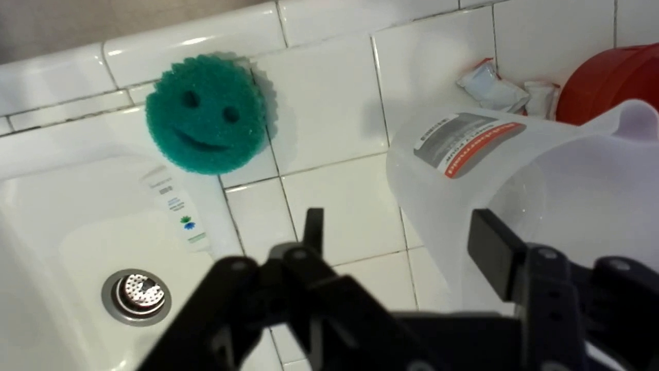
**Question:** Measure the width of the green scrubber at <204, 103> from the image. I need it in cm. Round it.
**Answer:** 9 centimeters

**Question:** Find the depth of the green scrubber at <204, 103>. I need it in cm. Round it.
**Answer:** 31 centimeters

